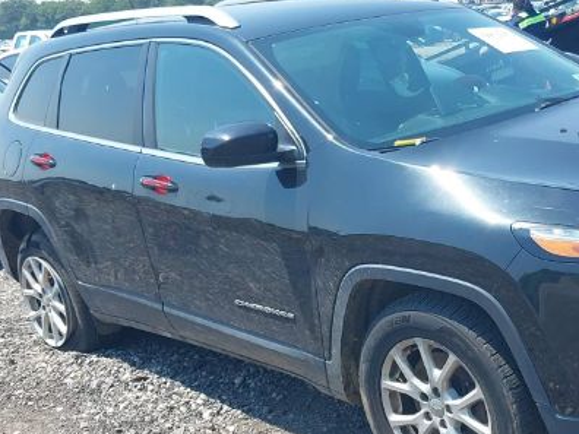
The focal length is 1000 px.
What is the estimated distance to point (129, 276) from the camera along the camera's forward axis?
4969 mm

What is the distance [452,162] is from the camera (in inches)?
139

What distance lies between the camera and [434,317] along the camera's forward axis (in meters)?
3.39

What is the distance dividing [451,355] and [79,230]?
249 cm

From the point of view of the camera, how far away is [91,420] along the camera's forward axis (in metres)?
4.99

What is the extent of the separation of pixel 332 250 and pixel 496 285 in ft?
2.47

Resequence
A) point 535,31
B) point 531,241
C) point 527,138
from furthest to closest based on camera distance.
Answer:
point 535,31 > point 527,138 > point 531,241

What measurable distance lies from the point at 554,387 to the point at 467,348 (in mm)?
339

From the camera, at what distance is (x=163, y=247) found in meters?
4.63

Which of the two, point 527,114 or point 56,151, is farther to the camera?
point 56,151

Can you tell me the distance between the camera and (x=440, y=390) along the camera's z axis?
3.50m

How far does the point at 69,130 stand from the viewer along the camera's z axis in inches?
210

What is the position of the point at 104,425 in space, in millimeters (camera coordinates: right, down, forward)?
(-885, 1009, 4888)

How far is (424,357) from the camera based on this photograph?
3.52m

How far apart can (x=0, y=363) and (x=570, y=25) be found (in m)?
6.86

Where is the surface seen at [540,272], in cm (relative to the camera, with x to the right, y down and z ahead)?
(79, 17, 308)

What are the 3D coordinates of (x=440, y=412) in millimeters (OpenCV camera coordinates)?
(544, 707, 3532)

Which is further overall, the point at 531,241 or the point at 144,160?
the point at 144,160

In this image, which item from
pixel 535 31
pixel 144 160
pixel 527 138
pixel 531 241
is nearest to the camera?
pixel 531 241

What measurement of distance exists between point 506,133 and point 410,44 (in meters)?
0.90

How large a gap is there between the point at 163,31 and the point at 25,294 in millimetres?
2195

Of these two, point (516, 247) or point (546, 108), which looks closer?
point (516, 247)

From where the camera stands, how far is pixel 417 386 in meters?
3.58
